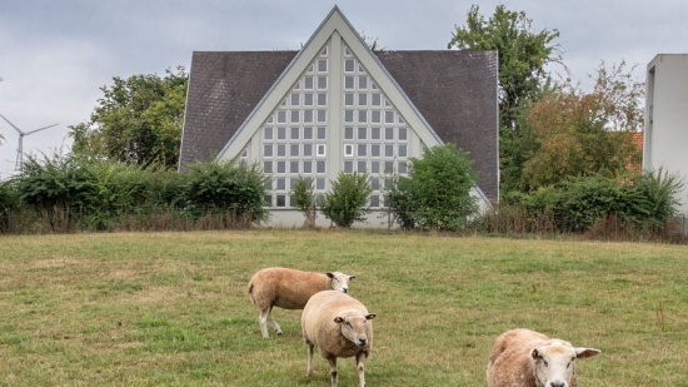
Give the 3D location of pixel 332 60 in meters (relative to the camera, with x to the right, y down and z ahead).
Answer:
(-0.64, -7.15, 41.93)

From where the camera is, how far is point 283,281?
476 inches

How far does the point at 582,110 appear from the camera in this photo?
44057mm

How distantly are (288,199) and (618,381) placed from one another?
32.9 meters

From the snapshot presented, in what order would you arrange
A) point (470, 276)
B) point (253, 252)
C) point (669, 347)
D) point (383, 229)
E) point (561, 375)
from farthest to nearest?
point (383, 229) > point (253, 252) > point (470, 276) > point (669, 347) > point (561, 375)

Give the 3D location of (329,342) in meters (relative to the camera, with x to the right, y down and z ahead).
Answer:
(-0.16, 1.62, 8.39)

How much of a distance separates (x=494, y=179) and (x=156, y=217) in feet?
61.6

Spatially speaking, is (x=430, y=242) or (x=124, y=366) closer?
(x=124, y=366)

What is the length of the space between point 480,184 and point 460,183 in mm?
8980

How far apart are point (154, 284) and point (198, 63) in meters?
32.4

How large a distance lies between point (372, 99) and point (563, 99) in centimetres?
1173

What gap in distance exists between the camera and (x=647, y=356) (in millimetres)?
10360

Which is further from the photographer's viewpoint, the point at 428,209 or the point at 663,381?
the point at 428,209

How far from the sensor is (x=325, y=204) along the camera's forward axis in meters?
34.5

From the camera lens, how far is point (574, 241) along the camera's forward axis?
28.6m

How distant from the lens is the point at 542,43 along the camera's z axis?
5984cm

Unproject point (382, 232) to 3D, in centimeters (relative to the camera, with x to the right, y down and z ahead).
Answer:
(157, 160, 3172)

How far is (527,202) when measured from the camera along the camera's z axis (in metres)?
32.8

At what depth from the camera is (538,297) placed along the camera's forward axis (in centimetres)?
1571

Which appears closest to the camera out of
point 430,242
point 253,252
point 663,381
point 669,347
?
point 663,381

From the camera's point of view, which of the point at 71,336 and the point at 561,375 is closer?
the point at 561,375

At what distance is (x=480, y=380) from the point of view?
8.92 m

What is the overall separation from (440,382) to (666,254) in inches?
620
